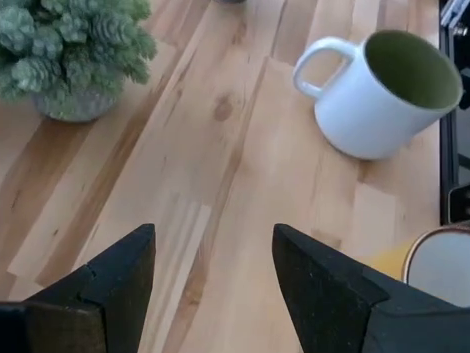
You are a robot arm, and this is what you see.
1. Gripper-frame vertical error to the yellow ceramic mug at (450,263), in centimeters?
The gripper's vertical error to the yellow ceramic mug at (450,263), expressed in its own frame, is 4.8 centimeters down.
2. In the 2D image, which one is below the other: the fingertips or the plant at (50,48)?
The fingertips appear below the plant at (50,48) in the 2D image.
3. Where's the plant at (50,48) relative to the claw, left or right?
Relative to the gripper, the plant at (50,48) is on the left.
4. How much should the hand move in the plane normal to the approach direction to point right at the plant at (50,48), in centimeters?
To line the gripper up with the plant at (50,48) in its own frame, it should move 9.7 centimeters left and 6.6 centimeters up.
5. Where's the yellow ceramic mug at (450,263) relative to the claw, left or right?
Relative to the gripper, the yellow ceramic mug at (450,263) is on the right.
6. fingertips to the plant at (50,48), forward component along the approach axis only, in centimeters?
The forward offset of the plant at (50,48) from the gripper's fingertips along the approach axis is 12.0 centimeters.
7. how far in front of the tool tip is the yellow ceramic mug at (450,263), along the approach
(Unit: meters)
Counting only the direction the gripper points, the yellow ceramic mug at (450,263) is ahead of the jaw tips by 0.056 meters.
